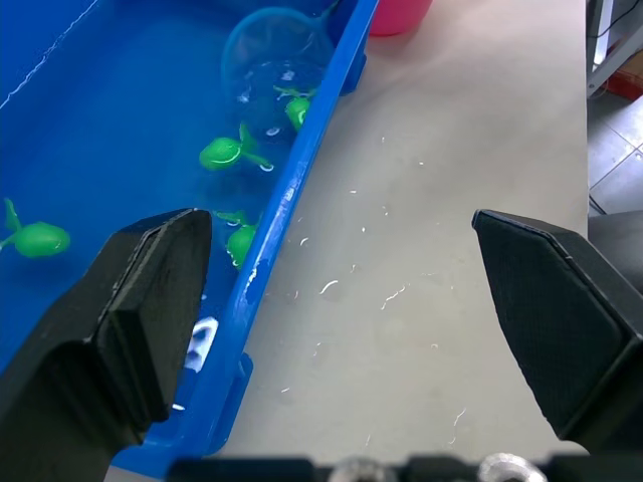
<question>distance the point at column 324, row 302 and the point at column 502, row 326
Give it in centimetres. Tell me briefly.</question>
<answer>About 14.6 cm, straight-line.</answer>
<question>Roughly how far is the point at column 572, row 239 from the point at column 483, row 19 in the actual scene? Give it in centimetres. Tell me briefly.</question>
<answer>Roughly 36.0 cm.</answer>
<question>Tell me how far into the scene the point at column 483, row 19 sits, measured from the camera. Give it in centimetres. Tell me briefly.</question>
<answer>Roughly 35.4 cm.</answer>
